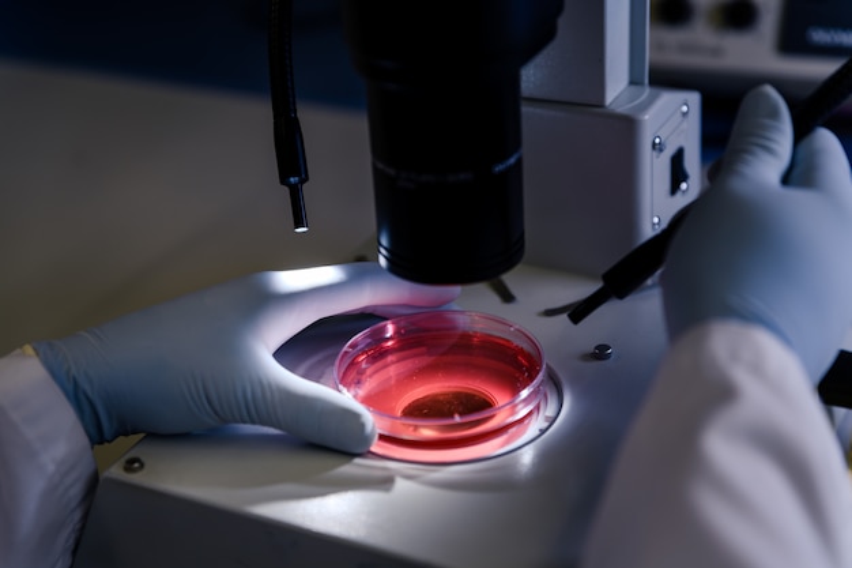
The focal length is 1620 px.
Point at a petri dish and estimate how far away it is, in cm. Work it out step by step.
Pixel: (445, 384)
Edge pixels: (336, 379), (546, 390)
Size in pixels = √((546 - 336)² + (390 - 379)²) = 210 px
Actual size ≈ 9.1 cm
Depth = focal length · actual size / size in pixels = 1620 · 9.1 / 210 = 70.2 cm
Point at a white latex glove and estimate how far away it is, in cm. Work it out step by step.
Pixel: (225, 357)
Edge pixels: (61, 386), (457, 292)
Size in pixels = √((457 - 61)² + (386 - 292)²) = 407 px
Actual size ≈ 17.2 cm
Depth = focal length · actual size / size in pixels = 1620 · 17.2 / 407 = 68.5 cm
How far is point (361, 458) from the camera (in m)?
0.662
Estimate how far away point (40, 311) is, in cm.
93.0
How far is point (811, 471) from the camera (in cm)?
55.1
